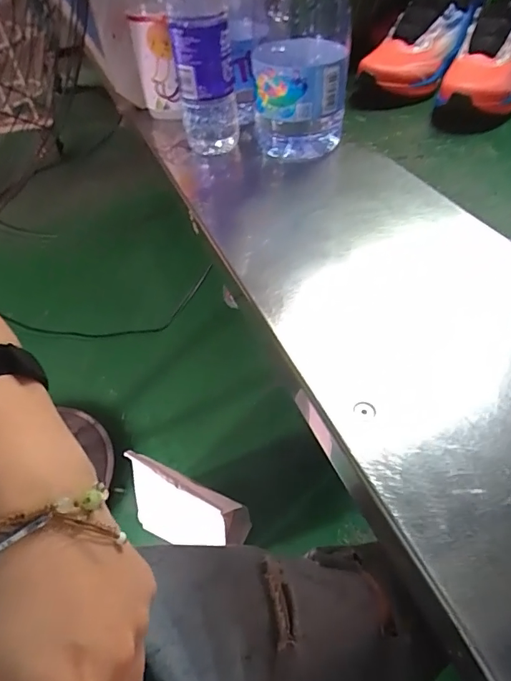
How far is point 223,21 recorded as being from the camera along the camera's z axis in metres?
0.46

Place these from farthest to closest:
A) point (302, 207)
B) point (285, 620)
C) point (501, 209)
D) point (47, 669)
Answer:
point (302, 207) → point (501, 209) → point (285, 620) → point (47, 669)

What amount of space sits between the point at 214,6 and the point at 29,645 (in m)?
0.65

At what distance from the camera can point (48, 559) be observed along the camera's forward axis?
0.22 meters

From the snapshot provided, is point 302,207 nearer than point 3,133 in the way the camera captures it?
Yes

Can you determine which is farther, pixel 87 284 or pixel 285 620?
pixel 87 284

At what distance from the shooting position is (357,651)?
0.49 meters

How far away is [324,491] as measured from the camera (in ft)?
3.47

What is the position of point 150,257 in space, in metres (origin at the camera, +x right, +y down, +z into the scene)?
(-0.421, -0.331, 1.847)

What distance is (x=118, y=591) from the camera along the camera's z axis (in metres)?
0.24

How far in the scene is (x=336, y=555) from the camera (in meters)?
0.64

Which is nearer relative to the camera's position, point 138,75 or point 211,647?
point 211,647

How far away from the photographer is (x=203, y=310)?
52.27 inches

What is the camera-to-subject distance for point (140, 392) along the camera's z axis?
1.54m

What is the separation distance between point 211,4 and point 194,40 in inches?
5.01

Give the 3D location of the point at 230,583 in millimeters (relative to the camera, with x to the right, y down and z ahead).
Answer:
(-22, 216, 414)

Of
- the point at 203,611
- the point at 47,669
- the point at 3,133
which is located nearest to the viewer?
the point at 47,669

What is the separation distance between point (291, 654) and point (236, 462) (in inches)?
28.10

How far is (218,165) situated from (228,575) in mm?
449

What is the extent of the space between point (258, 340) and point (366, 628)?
780 millimetres

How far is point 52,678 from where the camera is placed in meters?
0.21

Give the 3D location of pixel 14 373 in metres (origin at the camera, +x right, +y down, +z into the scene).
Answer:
(-0.135, 0.019, 0.262)

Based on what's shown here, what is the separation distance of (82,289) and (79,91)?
1344mm
